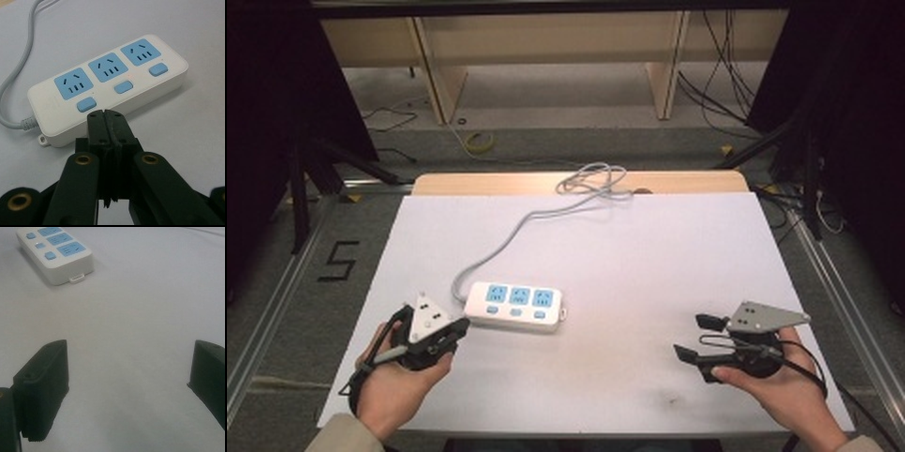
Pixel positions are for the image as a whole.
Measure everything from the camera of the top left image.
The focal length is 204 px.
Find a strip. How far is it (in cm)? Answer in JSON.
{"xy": [109, 84], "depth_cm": 21.2}
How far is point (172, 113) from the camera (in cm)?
21.8
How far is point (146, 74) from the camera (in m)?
0.213
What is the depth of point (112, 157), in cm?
8.3
